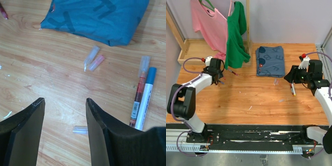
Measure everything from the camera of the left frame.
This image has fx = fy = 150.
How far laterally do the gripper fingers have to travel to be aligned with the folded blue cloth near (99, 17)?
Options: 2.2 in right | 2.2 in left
2.2 in right
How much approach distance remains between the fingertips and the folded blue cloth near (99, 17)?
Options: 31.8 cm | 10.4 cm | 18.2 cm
18.2 cm
